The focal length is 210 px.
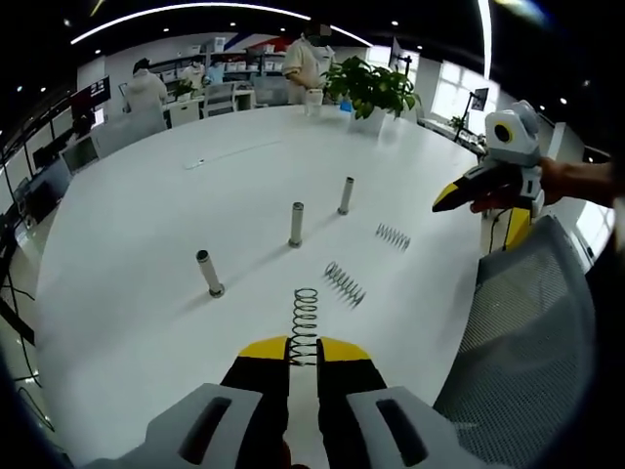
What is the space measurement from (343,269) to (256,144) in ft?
1.498

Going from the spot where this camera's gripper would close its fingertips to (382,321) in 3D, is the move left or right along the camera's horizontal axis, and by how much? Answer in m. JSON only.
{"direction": "right", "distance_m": 0.074}

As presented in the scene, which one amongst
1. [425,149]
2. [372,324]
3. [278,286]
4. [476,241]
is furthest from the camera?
[425,149]

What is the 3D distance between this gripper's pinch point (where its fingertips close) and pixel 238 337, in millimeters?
91

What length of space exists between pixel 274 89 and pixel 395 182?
2.421 metres

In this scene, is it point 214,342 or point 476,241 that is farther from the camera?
point 476,241

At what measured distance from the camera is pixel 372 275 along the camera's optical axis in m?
0.236

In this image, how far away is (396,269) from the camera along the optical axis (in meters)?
0.246

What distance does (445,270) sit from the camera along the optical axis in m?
0.253

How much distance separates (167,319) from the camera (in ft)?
0.547

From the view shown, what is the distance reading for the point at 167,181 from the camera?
0.354 metres

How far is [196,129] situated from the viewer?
66.3 centimetres

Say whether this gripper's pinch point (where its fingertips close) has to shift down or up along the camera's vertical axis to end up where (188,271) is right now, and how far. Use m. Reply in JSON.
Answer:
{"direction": "up", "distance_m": 0.026}

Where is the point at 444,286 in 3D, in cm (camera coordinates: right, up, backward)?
(18.5, -5.8, -23.1)

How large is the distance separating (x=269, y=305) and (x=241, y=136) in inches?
22.75

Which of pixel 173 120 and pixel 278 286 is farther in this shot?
pixel 173 120

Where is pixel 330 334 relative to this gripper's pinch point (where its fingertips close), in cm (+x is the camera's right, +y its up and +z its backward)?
(1.8, -2.7, -6.4)

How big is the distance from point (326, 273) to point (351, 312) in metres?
0.054

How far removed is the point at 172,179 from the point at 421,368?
0.525m

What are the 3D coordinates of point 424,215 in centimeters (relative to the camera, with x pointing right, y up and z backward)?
(22.1, 5.4, -34.6)

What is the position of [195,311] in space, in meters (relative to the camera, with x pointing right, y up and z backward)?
(-0.114, -0.068, -0.180)

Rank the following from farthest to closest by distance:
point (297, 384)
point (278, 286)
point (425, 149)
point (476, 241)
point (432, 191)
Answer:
1. point (425, 149)
2. point (432, 191)
3. point (476, 241)
4. point (278, 286)
5. point (297, 384)

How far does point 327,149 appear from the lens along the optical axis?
0.529 metres

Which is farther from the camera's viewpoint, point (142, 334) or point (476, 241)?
point (476, 241)

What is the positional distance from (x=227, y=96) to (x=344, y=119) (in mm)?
2376

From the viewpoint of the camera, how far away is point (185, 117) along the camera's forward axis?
2014 millimetres

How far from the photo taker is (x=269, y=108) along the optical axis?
1.013m
